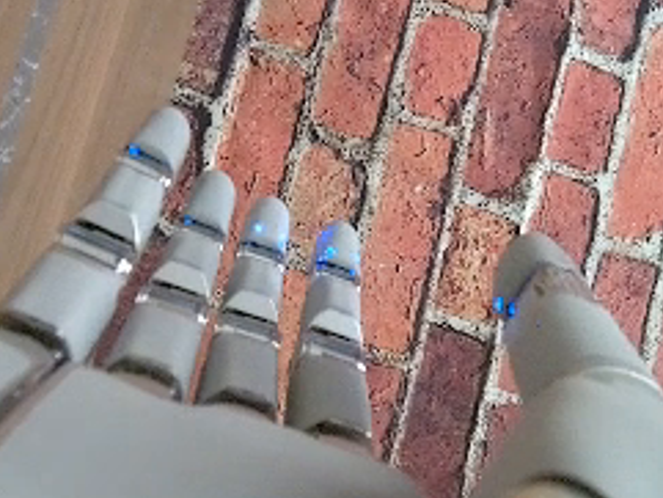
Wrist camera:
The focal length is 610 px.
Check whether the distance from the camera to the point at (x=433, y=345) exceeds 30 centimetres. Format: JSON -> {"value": true}
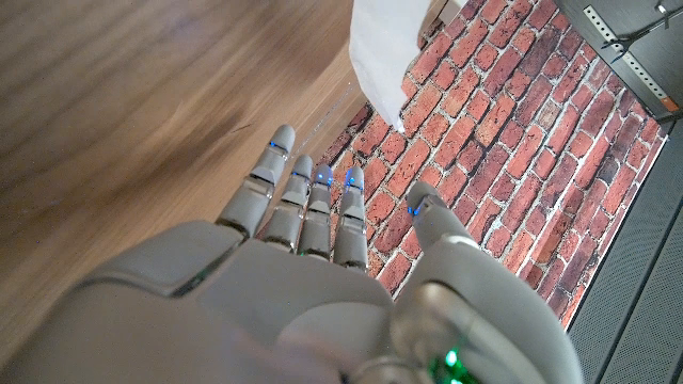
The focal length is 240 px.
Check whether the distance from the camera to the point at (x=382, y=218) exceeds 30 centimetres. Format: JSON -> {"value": true}
